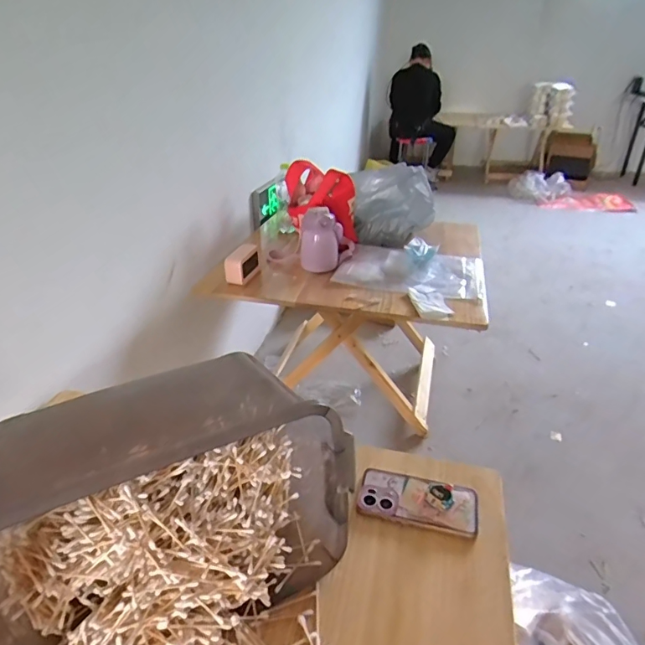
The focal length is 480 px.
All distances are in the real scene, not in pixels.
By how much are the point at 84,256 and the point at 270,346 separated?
99.6cm

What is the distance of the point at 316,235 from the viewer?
1366 millimetres

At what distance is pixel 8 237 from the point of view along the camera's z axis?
44.34 inches

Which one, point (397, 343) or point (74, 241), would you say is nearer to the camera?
point (74, 241)

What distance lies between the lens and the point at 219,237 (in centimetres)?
152.5

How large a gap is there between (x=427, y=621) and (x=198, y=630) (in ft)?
0.816

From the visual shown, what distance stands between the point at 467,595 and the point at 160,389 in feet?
1.441

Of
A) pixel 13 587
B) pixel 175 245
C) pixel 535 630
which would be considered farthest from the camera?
pixel 175 245

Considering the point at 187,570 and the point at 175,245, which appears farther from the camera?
the point at 175,245

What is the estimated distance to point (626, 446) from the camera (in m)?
1.620

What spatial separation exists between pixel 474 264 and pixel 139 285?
100.3 cm

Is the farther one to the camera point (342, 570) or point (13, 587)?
point (342, 570)

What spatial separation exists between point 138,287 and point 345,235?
25.24 inches

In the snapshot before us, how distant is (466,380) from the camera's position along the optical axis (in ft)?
6.226

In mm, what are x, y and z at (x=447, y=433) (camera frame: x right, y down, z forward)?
(417, 370, 1591)

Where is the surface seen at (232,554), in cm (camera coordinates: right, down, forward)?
(-10.2, 26.2, 53.9)

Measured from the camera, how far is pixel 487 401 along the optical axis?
1796 millimetres

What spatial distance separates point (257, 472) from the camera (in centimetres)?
57.5

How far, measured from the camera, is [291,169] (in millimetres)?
1502

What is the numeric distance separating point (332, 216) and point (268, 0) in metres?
0.904

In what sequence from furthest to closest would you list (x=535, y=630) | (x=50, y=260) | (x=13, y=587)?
(x=50, y=260) > (x=535, y=630) > (x=13, y=587)

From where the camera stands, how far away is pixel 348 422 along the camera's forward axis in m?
1.712

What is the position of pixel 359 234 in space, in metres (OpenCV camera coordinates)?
(0.128, -0.303, 1.638)
